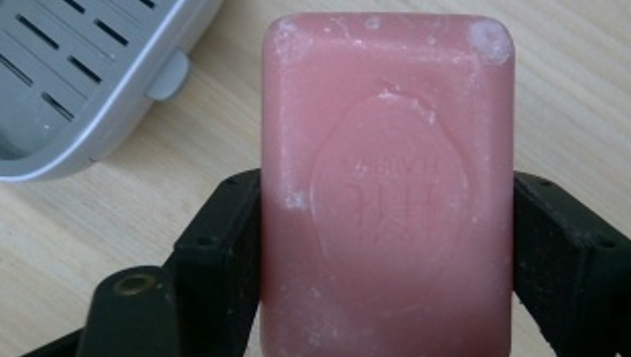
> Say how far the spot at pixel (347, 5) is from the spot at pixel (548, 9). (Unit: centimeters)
9.1
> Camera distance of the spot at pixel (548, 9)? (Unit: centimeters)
19.1
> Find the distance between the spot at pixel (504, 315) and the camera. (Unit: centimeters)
8.5
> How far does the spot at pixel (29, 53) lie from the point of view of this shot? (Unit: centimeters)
17.2
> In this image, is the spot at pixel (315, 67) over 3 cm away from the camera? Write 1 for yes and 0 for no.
1
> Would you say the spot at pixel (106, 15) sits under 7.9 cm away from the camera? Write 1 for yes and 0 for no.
0
